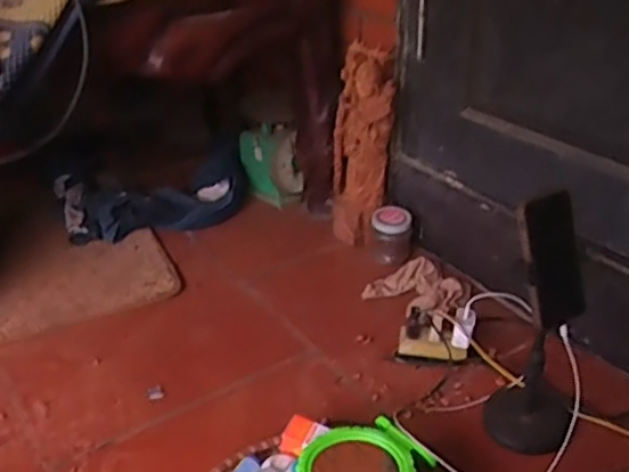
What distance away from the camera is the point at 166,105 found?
161.3 centimetres

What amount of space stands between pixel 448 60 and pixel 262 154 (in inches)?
17.44

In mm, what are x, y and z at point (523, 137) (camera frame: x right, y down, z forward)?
(312, -147, 1057)

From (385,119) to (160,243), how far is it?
47.4 centimetres

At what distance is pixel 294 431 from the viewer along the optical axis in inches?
34.06

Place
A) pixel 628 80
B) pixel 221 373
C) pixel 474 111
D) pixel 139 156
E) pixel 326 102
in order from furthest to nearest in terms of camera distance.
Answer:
1. pixel 139 156
2. pixel 326 102
3. pixel 474 111
4. pixel 221 373
5. pixel 628 80

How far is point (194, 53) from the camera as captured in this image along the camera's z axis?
3.424 ft

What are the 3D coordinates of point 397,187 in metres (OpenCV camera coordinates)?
(0.149, -0.088, 1.283)

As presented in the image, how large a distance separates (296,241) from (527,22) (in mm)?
562

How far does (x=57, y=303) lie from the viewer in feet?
3.831

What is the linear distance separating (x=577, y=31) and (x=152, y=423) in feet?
2.462

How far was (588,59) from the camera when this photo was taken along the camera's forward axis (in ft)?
2.984

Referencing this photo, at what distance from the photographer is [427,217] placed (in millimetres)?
1266

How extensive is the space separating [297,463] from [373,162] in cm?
59.8

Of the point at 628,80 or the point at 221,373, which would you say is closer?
the point at 628,80

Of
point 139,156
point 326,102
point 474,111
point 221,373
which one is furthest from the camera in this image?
point 139,156

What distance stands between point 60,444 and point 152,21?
23.35 inches

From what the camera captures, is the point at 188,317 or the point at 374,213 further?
the point at 374,213

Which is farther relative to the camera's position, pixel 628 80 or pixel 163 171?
pixel 163 171

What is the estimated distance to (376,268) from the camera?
1225 millimetres

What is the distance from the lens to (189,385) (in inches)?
39.45

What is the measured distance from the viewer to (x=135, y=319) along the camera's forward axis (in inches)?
44.44

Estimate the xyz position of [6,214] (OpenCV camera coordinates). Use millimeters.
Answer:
(-694, -48, 1611)
